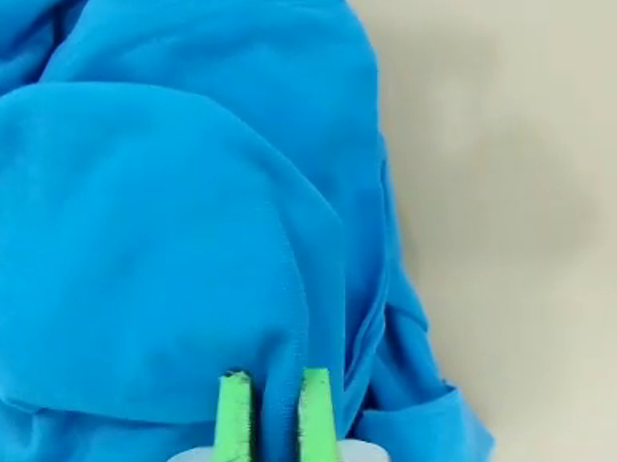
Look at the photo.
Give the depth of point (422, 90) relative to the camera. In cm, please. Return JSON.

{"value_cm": 26.5}

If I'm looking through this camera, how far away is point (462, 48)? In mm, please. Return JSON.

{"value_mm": 261}

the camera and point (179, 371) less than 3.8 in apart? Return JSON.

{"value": false}

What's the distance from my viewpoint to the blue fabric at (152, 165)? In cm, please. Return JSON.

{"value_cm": 14.0}

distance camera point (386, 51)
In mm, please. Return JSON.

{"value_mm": 264}

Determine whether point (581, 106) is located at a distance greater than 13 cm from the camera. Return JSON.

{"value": true}

